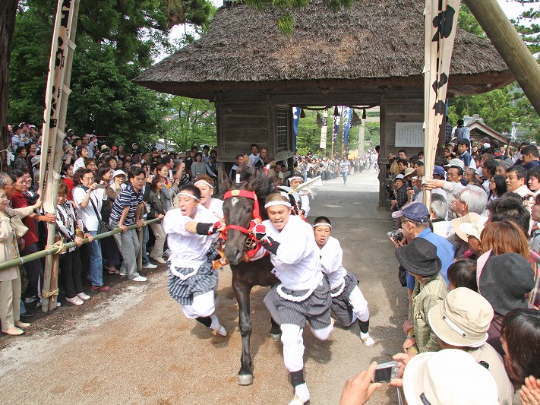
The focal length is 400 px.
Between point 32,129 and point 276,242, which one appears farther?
point 32,129

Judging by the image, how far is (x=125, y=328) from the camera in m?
4.70

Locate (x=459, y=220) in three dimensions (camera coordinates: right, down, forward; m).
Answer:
(1.97, 0.19, 4.14)

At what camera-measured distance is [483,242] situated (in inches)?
112

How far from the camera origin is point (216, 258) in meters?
4.41

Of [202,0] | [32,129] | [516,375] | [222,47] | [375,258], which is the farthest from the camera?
[202,0]

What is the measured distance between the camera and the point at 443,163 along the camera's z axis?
798 cm

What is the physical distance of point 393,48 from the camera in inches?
378

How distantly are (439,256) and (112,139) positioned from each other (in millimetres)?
16585

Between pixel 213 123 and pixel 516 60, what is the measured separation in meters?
21.1

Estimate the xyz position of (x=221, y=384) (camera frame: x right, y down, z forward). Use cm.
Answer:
(-44, 163, 365)

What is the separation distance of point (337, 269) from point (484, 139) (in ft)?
55.8

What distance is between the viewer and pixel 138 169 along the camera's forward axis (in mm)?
6076

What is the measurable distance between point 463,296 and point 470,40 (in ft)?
31.6

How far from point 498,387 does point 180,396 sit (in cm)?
254

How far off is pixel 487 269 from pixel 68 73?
15.9 feet

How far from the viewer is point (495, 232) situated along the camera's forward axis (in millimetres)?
2806

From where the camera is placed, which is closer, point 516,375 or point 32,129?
point 516,375

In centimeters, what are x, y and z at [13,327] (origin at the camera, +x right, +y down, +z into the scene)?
(-279, 136, 448)

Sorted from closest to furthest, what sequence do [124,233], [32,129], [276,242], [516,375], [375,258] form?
[516,375] → [276,242] → [124,233] → [375,258] → [32,129]

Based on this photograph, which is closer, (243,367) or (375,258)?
(243,367)

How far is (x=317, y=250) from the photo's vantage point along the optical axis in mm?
3552

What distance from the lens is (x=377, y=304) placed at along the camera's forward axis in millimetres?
5293
